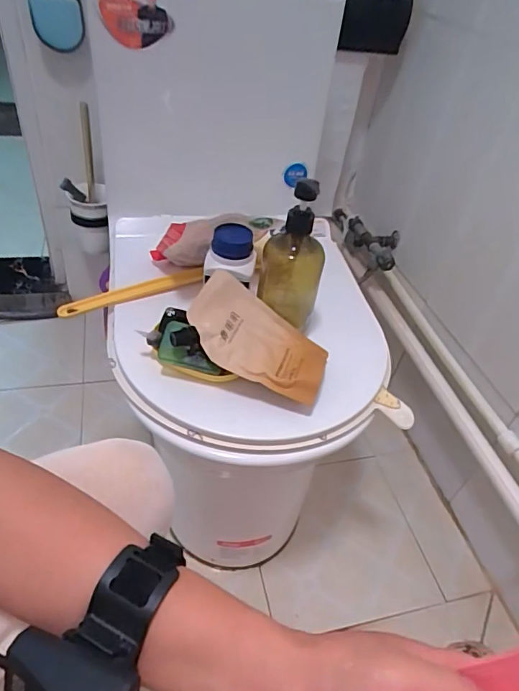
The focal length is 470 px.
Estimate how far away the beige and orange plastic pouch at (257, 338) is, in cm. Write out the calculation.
Edges: (194, 298), (317, 396)
True span ≈ 17.7 cm
Apparent span = sqrt((317 - 194)^2 + (396 - 298)^2) = 157 px
Distance = focal length * true span / apparent span = 470 * 17.7 / 157 = 53.0 cm
